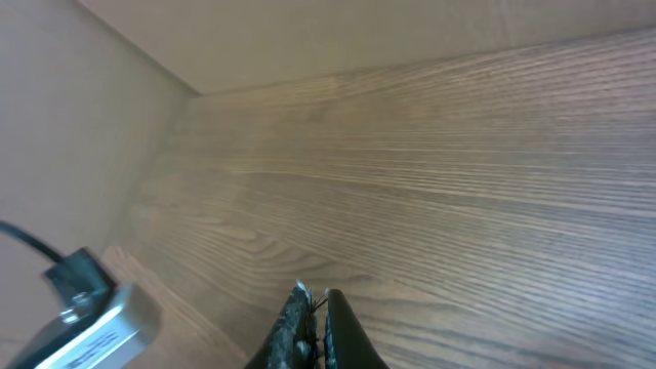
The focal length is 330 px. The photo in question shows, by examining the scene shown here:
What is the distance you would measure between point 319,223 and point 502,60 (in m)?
0.26

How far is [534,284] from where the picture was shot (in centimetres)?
23.3

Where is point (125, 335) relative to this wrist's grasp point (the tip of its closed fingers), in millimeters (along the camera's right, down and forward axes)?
(-92, 36, 57)

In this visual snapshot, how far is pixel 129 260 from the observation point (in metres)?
0.64

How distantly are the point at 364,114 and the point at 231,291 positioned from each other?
0.28 m

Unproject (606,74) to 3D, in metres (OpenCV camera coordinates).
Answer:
(0.227, -0.088, 0.266)

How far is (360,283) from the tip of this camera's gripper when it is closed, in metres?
0.23

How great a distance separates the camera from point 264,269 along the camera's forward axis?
0.40 meters

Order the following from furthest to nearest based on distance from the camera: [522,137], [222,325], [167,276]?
[167,276], [222,325], [522,137]

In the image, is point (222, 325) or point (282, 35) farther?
point (282, 35)

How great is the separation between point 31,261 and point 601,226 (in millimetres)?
875

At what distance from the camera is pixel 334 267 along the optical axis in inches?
13.56

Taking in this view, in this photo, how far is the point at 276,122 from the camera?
0.54 metres

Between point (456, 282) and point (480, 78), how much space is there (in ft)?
0.68

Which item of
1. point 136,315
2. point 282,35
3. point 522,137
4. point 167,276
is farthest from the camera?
point 167,276

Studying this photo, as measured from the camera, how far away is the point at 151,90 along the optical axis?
790 millimetres

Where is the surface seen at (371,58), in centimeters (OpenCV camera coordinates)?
(6.1, -16.2, 43.4)

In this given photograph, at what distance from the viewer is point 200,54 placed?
615 mm

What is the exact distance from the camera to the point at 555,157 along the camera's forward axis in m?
0.26

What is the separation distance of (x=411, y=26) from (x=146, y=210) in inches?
24.42

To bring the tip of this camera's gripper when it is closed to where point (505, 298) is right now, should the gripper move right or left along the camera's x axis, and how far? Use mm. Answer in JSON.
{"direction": "right", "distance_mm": 132}

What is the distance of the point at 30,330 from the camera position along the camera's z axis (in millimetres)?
640

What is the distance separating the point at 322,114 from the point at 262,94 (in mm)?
187

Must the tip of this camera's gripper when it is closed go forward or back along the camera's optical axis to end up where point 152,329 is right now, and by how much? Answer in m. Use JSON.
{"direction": "forward", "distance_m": 0.066}

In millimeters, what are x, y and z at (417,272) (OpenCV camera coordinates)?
(81, 78, 289)

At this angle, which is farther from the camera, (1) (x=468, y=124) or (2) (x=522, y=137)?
(1) (x=468, y=124)

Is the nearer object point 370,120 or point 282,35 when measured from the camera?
point 370,120
